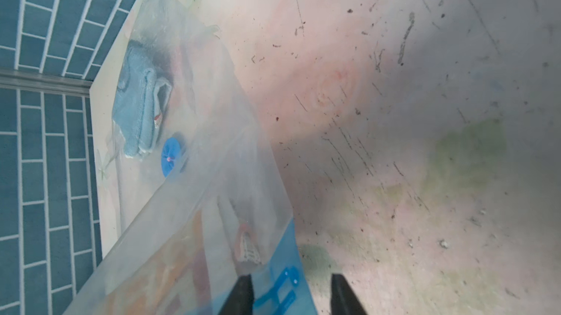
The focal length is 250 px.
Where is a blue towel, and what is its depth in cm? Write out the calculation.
Position in the image: (137, 111)
Edges: (126, 156), (152, 57)
Span in pixels = sqrt((152 - 126)^2 + (156 - 57)^2) = 102 px
Real span ≈ 15.8 cm
Distance = focal length * real span / span in pixels = 250 * 15.8 / 102 = 38.7 cm
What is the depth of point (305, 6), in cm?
20.0
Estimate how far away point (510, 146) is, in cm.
11.9
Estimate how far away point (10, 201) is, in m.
0.536
